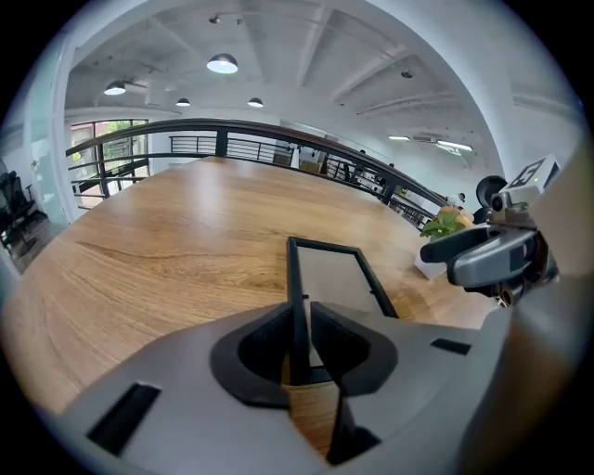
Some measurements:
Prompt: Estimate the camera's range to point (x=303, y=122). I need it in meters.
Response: 4.348 meters.

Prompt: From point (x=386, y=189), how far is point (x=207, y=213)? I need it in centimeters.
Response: 120.2 centimeters.

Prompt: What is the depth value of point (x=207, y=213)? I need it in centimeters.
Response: 19.8 centimeters.

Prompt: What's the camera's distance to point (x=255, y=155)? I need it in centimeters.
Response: 474.4 centimeters.

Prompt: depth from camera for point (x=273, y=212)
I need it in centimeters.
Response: 25.2 centimeters.

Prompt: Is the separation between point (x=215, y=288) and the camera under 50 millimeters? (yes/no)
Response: No.

